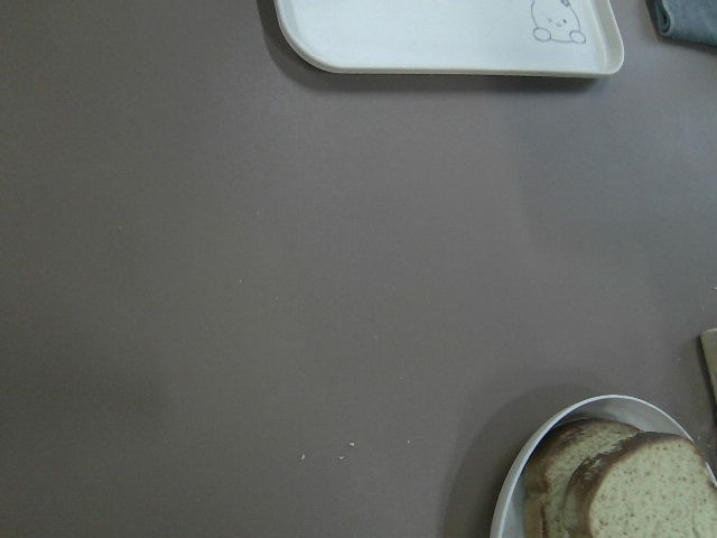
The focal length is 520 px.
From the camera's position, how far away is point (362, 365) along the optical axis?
29.7 cm

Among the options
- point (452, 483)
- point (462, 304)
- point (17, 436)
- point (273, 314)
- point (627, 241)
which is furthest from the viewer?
point (627, 241)

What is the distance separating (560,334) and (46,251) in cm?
31.5

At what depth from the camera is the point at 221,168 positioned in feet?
0.94

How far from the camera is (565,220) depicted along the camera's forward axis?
0.39 metres

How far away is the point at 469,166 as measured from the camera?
0.36 m

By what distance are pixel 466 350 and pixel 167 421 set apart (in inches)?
7.05

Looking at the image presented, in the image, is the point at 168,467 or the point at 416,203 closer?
the point at 168,467

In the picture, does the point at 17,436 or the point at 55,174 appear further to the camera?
the point at 55,174

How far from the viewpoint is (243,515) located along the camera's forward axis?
0.26 meters

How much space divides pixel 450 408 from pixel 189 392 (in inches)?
5.99

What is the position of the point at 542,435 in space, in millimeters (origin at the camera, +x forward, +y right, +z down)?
(305, 108, 96)

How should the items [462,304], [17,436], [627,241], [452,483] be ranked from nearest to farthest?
[17,436] → [452,483] → [462,304] → [627,241]

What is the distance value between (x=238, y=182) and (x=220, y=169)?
0.45 inches

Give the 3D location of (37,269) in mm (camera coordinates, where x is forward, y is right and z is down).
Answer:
(240, -148, -1)

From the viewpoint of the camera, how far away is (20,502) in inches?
8.64

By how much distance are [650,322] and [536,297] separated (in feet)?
0.37

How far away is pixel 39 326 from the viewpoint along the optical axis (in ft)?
0.77

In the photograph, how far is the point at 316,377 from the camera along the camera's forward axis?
28.4cm

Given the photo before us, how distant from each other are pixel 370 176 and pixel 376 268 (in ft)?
0.19

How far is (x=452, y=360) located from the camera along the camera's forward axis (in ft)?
1.06

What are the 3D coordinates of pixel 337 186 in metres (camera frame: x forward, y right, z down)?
(0.314, -0.013, -0.051)

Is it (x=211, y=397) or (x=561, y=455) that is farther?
(x=561, y=455)
